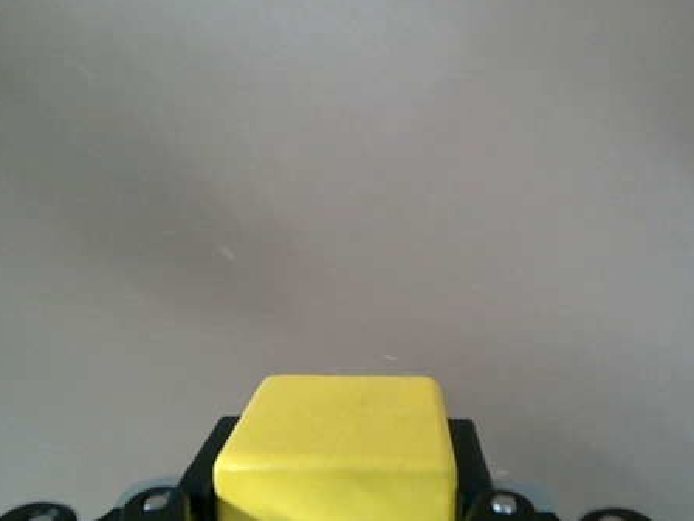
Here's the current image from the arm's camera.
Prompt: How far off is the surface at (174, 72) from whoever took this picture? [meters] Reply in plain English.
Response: The estimated depth of the surface at (174, 72) from the camera is 0.333 m.

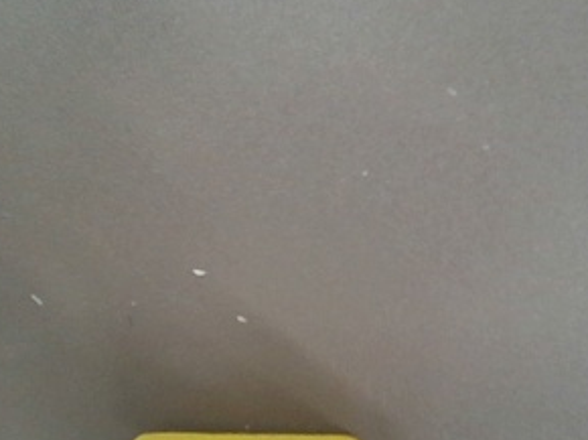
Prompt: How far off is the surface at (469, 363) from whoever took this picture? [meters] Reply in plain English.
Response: The estimated depth of the surface at (469, 363) from the camera is 0.160 m.

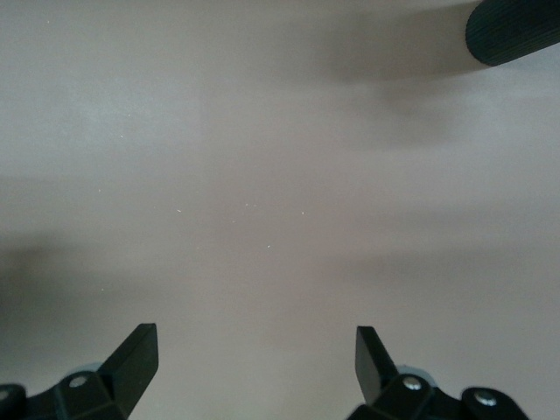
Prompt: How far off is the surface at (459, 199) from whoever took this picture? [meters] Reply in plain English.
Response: The estimated depth of the surface at (459, 199) from the camera is 0.544 m.

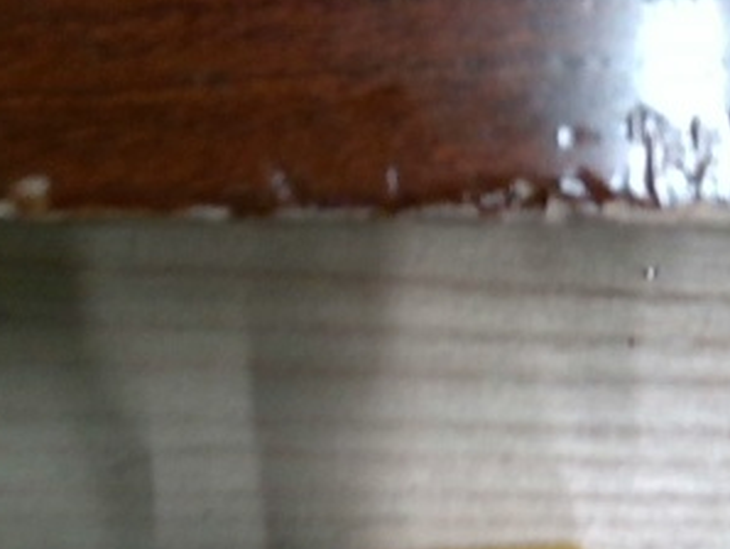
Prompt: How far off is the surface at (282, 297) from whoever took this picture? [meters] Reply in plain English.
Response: The estimated depth of the surface at (282, 297) from the camera is 0.178 m.

